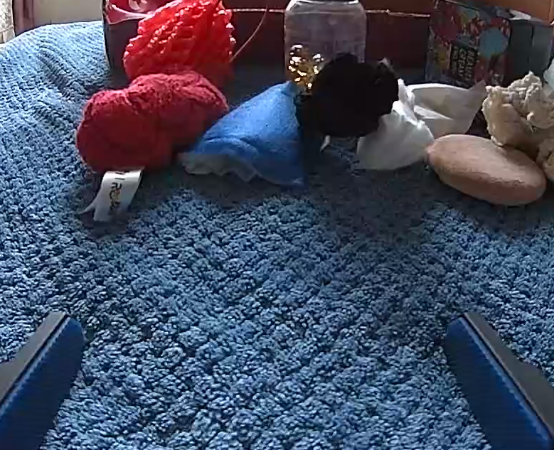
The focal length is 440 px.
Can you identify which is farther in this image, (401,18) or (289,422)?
(401,18)

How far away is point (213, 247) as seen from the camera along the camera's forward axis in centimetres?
13.0

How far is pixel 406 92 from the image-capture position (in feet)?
0.629

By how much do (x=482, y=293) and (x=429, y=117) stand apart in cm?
10.1

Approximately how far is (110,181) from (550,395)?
0.141 meters

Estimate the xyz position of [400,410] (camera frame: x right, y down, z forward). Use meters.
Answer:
(0.027, 0.041, 0.086)

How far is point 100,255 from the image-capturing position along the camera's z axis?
12.6 cm

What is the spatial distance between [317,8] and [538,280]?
5.92 inches

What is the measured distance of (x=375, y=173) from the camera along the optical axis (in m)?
0.167

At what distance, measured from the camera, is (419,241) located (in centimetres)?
13.4

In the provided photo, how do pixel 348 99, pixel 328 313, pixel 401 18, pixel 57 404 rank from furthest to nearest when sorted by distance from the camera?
pixel 401 18
pixel 348 99
pixel 328 313
pixel 57 404

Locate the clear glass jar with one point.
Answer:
(326, 11)

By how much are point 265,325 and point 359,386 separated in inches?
1.11

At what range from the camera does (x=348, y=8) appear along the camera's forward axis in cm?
18.5

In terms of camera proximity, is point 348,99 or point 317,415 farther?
point 348,99

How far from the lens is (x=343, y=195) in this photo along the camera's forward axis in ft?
0.508

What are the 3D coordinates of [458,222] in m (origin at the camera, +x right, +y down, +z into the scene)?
(0.063, 0.000, 0.142)

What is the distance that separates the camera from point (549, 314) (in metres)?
0.106
